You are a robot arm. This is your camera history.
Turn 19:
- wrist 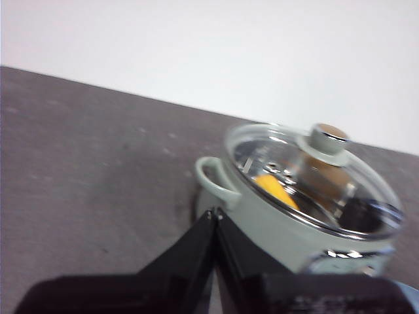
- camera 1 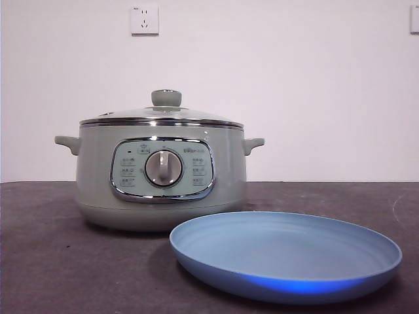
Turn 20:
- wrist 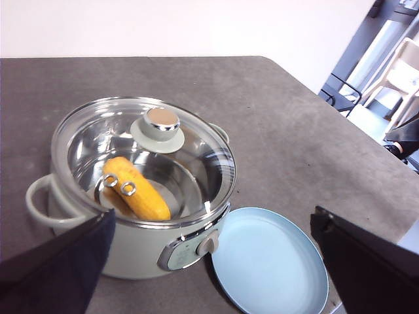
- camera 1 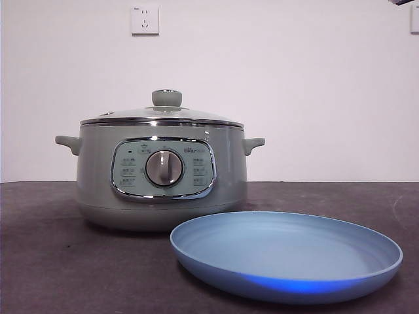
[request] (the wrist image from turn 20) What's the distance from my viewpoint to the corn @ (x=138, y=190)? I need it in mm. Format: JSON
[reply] {"result_mm": 400}
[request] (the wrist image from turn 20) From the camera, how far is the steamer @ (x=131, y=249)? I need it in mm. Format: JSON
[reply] {"result_mm": 95}
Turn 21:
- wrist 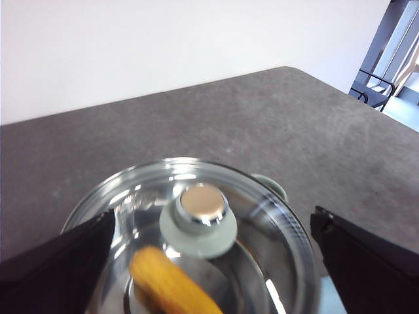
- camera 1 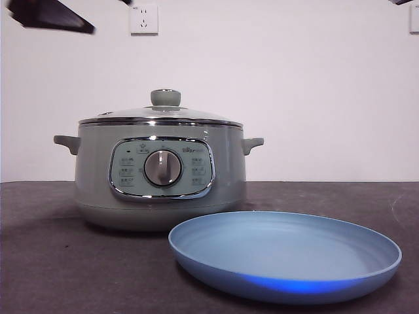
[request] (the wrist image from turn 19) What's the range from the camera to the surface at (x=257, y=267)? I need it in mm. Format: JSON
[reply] {"result_mm": 81}
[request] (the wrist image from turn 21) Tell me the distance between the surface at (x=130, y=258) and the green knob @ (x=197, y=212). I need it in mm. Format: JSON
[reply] {"result_mm": 142}
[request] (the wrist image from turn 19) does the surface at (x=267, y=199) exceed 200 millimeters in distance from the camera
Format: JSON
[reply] {"result": true}
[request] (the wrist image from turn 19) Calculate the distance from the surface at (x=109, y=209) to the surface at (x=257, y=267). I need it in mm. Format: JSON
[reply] {"result_mm": 367}
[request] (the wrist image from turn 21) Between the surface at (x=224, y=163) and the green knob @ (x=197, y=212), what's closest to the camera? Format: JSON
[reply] {"result": "green knob @ (x=197, y=212)"}
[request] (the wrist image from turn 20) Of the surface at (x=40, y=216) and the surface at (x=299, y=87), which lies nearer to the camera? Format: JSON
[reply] {"result": "surface at (x=40, y=216)"}
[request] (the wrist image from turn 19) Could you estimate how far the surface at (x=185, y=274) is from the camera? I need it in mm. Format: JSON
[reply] {"result_mm": 77}
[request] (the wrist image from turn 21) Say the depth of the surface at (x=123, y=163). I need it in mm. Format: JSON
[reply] {"result_mm": 566}
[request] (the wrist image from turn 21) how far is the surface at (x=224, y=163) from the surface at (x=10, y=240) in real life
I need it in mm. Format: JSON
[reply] {"result_mm": 379}
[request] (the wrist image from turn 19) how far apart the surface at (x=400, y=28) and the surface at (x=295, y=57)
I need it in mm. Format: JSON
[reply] {"result_mm": 294}
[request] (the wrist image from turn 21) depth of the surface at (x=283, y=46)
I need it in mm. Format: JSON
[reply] {"result_mm": 1033}
